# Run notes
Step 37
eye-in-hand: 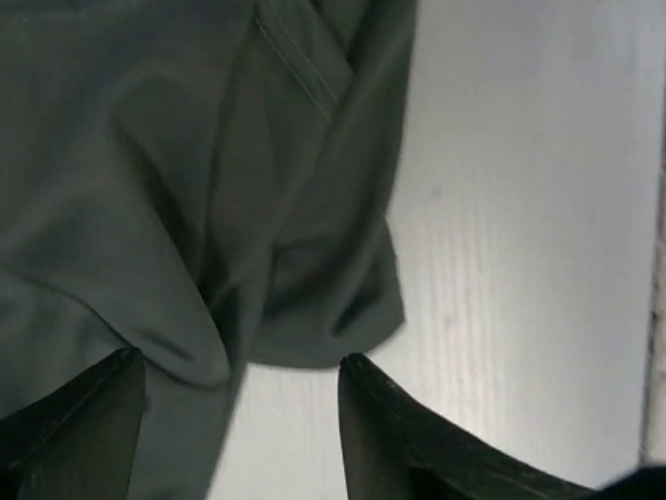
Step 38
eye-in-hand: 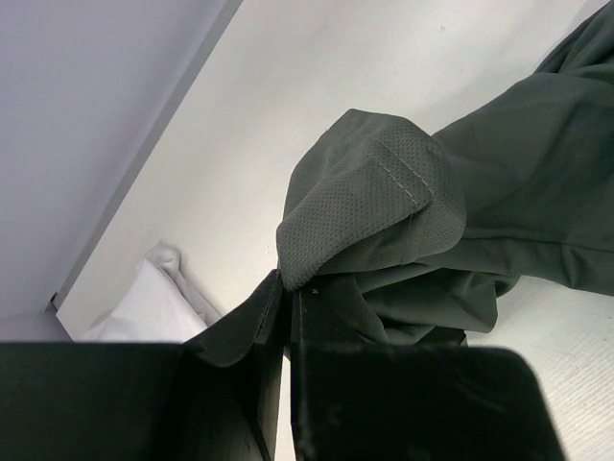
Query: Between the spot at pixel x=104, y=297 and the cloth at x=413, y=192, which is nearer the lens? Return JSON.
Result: {"estimate": "cloth at x=413, y=192"}
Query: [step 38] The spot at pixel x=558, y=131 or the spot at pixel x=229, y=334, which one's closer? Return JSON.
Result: {"estimate": "spot at pixel x=229, y=334"}
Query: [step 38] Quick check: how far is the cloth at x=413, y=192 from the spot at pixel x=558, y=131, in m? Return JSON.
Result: {"estimate_m": 0.235}
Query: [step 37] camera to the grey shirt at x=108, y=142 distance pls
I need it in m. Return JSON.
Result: {"estimate_m": 0.170}
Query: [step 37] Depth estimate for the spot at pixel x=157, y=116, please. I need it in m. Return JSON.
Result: {"estimate_m": 0.174}
